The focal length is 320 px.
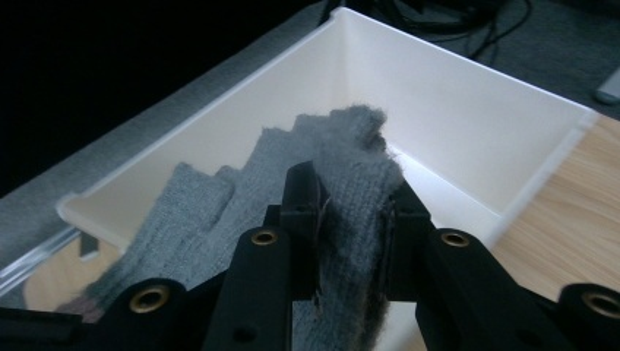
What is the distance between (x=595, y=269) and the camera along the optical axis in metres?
0.27

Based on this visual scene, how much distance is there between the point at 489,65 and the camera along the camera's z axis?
124.7 centimetres

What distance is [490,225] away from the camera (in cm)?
30.4

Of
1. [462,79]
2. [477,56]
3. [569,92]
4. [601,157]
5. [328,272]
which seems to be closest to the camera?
[328,272]

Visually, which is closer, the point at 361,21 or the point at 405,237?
the point at 405,237

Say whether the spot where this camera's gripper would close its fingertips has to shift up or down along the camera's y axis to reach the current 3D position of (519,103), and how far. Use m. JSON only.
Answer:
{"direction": "up", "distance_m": 0.059}

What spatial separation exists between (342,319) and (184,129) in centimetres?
20.7

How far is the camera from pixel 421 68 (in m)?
0.27

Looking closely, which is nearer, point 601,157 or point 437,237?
point 437,237

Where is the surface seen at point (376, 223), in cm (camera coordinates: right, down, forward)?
(1.8, 1.2, 8.4)

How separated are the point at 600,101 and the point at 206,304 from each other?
147.0 centimetres

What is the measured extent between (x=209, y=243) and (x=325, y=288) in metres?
0.05

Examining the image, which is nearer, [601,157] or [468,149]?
[468,149]

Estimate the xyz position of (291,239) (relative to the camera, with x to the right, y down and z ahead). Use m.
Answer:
(-0.004, 0.015, 0.077)

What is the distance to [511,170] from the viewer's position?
264 mm

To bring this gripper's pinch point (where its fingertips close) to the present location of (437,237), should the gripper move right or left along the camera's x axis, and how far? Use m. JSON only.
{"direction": "right", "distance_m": 0.020}

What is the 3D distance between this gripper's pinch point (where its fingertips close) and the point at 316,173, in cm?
1.7

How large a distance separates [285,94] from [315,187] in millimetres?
232

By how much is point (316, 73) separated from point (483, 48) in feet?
4.19

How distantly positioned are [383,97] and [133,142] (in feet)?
3.44

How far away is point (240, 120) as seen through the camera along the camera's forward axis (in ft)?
0.93

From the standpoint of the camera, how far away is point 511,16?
1.38 meters

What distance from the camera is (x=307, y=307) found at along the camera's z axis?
0.295 feet

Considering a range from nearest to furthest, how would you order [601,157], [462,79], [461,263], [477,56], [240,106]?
[461,263] < [462,79] < [240,106] < [601,157] < [477,56]

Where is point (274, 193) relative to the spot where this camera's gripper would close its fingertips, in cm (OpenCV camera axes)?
(-2.2, -0.2, 0.4)

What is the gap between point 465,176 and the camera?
31.1 centimetres

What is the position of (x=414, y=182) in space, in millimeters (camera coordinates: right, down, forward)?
(113, 6, 339)
